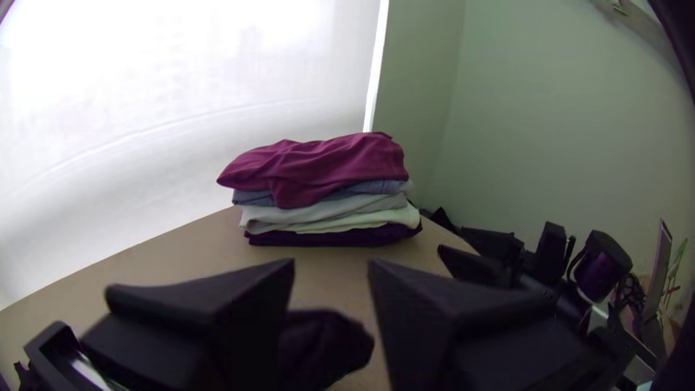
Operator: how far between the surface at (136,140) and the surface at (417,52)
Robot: Roughly 1.105 m.
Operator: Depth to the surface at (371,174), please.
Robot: It's about 0.416 m away.
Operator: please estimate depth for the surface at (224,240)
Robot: Around 0.453 m.
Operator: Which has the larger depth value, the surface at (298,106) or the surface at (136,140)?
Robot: The surface at (298,106), I'd say.
